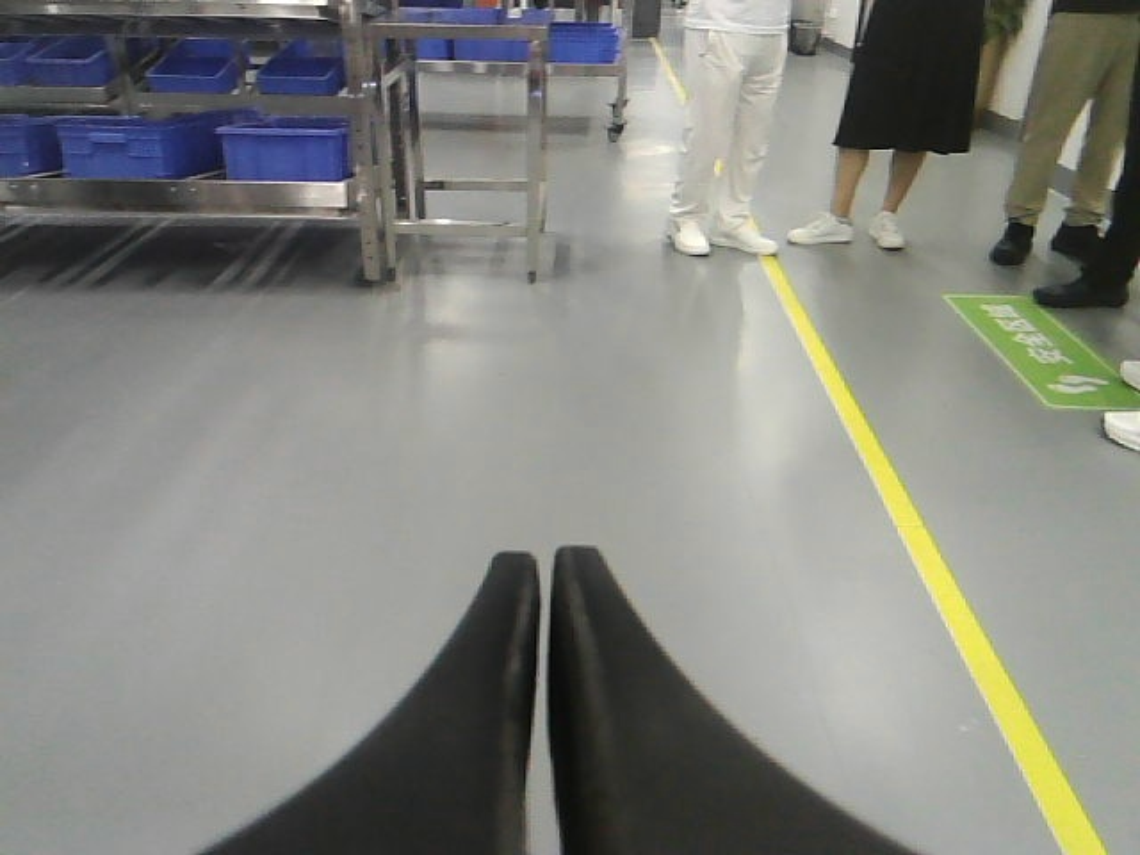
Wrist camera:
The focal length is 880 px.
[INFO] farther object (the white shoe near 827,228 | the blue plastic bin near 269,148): The white shoe
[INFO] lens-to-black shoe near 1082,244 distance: 317 centimetres
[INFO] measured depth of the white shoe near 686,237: 319 centimetres
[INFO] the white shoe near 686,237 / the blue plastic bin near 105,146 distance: 189 centimetres
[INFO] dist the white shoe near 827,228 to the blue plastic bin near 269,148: 202 centimetres
